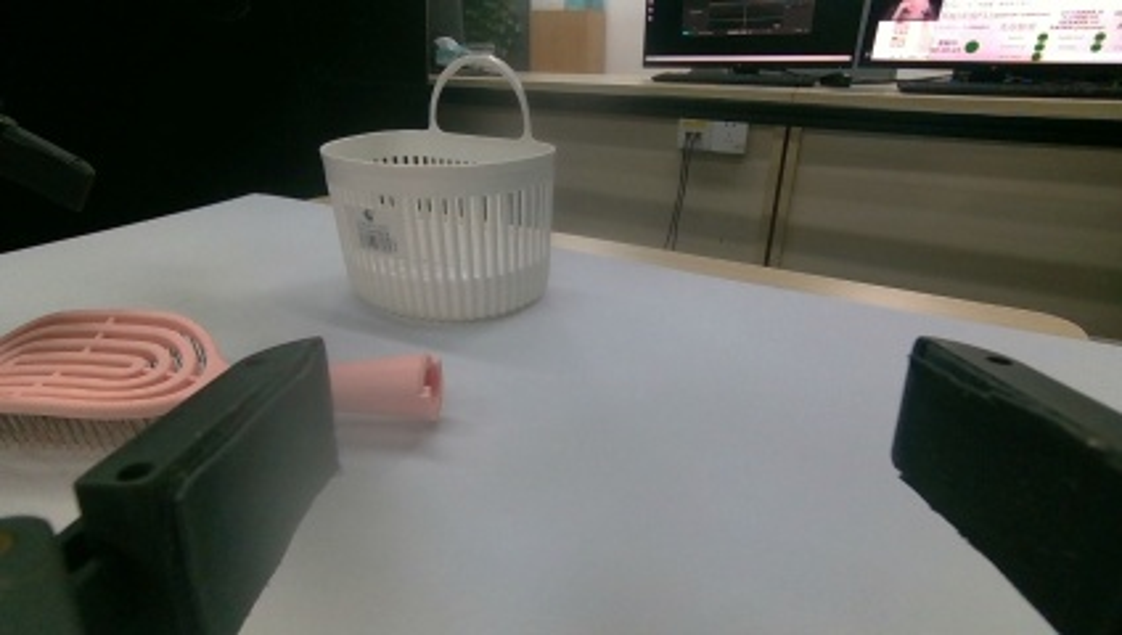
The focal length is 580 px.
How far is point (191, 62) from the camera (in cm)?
123.6
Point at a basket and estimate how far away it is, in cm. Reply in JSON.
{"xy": [440, 223], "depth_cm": 33.2}
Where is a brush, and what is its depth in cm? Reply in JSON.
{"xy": [107, 361], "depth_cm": 25.6}
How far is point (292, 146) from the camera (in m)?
1.40
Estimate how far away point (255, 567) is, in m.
0.07
